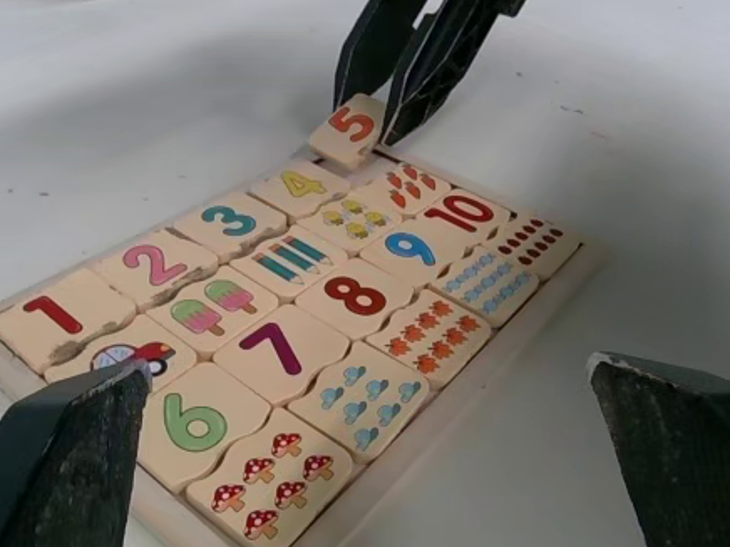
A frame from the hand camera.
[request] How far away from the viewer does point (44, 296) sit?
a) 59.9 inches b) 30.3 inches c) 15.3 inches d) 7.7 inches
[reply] d)
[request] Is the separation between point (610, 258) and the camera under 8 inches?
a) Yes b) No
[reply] b)
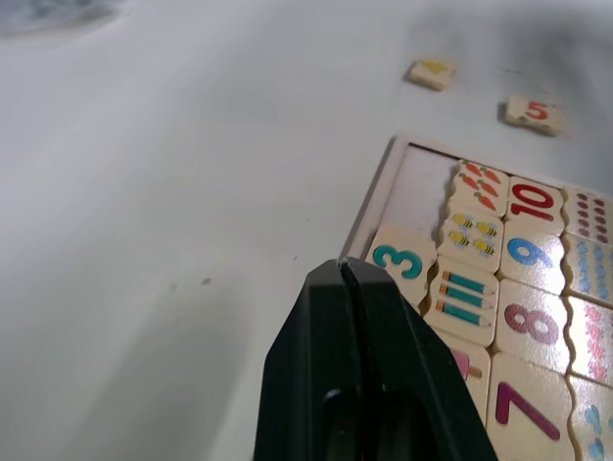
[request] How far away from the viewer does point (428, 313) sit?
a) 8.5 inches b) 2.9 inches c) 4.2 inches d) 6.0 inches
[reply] d)
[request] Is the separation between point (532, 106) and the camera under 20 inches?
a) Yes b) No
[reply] a)
